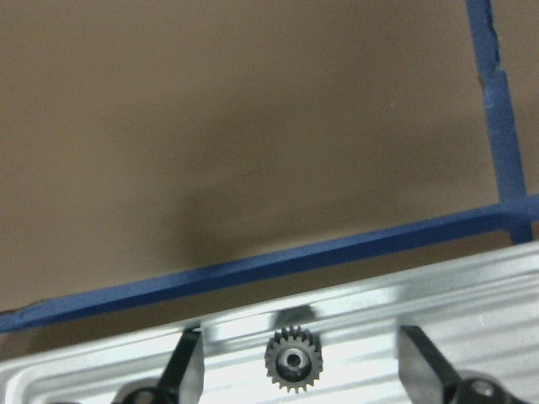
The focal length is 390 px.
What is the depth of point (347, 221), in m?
0.152
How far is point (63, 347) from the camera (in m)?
0.160
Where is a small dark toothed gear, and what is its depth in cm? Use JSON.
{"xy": [295, 349], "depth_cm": 14.5}
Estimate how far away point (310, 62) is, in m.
0.147
